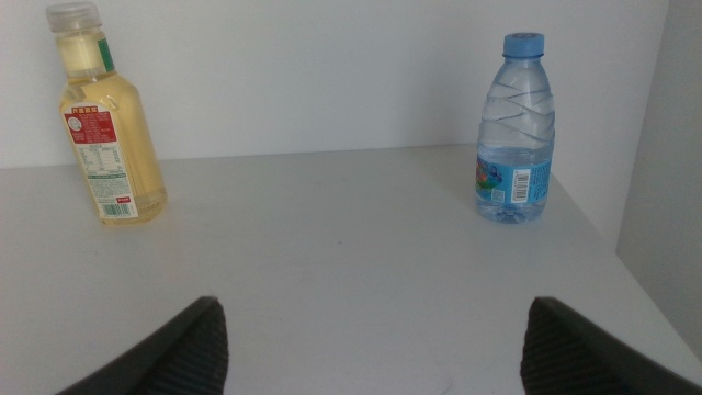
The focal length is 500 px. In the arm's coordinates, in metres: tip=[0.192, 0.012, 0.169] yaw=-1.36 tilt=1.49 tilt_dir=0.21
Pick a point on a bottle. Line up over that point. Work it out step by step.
Bottle: pixel (101, 110)
Spot straight below the gripper: below the image
Error right in the image: about -0.231 m
Error up in the image: about 0.340 m
Image right, in the arm's axes = (cos(yaw), sin(yaw)) = (cos(-1.36), sin(-1.36)) = (0.209, -0.978)
Image up, in the arm's axes = (-sin(yaw), cos(yaw)) = (0.978, 0.209)
Move = error right * image right + error up * image up = -0.231 * (0.209, -0.978) + 0.340 * (0.978, 0.209) = (0.284, 0.297) m
New position = tip + move = (0.192, 0.012) + (0.284, 0.297) = (0.476, 0.309) m
Length of the move = sqrt(0.284^2 + 0.297^2) = 0.411 m
Lined up before moving (within 0.02 m)? 0.411 >= 0.02, so no
